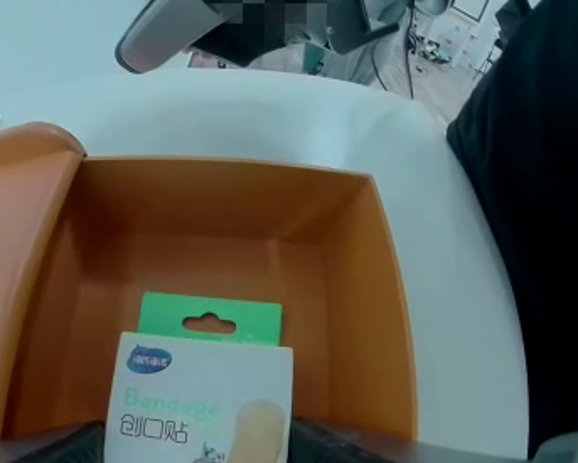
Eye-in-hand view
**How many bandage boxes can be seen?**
There is one bandage box.

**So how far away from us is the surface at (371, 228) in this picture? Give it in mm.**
136mm

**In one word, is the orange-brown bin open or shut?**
Open

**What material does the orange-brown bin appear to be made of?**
Smooth plastic

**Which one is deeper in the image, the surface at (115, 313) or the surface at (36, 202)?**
the surface at (115, 313)

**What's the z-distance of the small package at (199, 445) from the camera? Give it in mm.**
65mm

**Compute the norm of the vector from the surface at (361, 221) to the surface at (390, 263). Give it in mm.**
32mm

